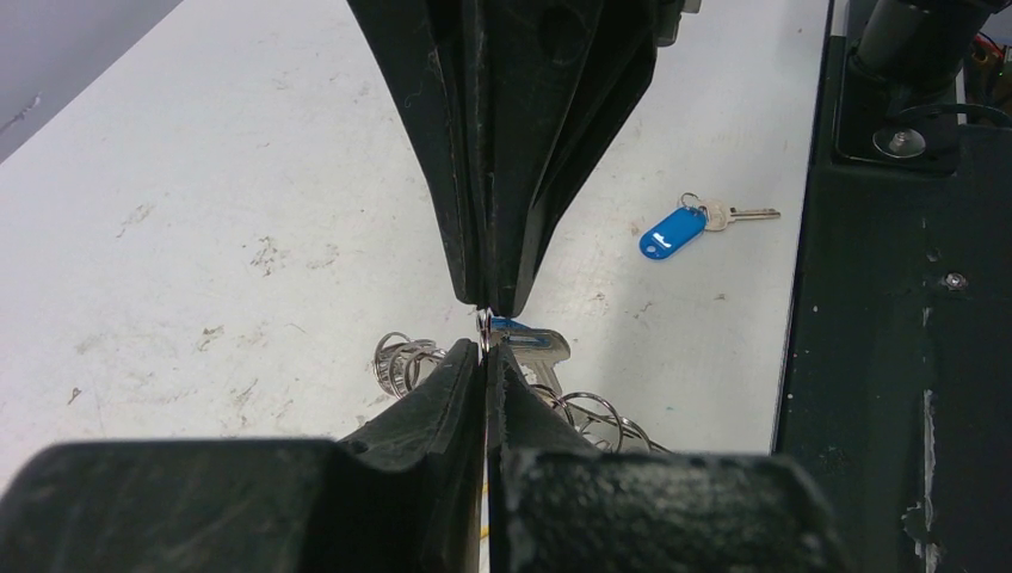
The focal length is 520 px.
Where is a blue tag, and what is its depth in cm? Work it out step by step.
Pixel: (683, 226)
Edge pixels: (643, 254), (702, 211)
Span in the image = √((702 − 643)² + (254 − 211)²) = 73 px
Actual span ≈ 4.9 cm
Depth = focal length × actual span / span in the image = 520 × 4.9 / 73 = 34.9 cm
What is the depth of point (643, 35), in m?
0.111
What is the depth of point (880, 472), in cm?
24.7
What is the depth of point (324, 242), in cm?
37.9
